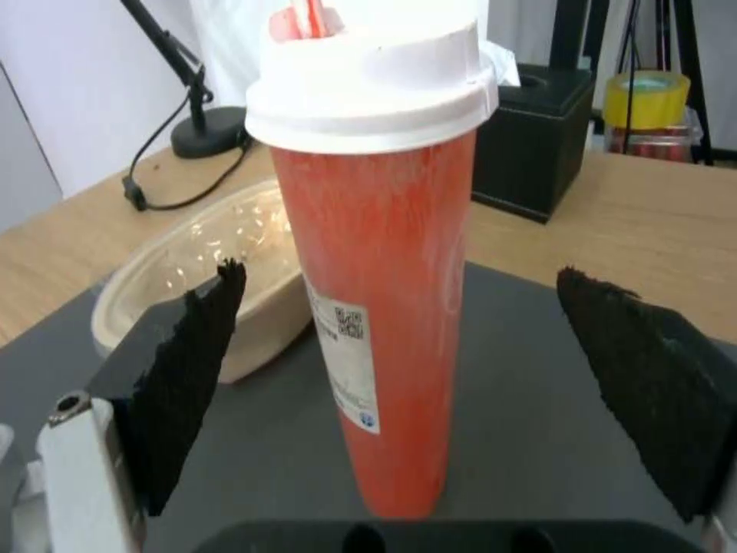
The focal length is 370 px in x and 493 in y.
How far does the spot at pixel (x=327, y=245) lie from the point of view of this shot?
122 millimeters or so.

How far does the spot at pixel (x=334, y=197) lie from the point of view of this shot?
112 millimeters or so.

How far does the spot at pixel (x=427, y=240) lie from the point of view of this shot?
121 millimeters or so.

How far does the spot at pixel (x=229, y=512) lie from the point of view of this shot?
226 millimeters or so.

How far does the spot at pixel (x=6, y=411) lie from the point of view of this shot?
301 millimeters or so.

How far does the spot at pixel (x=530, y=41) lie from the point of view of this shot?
642 millimeters or so.

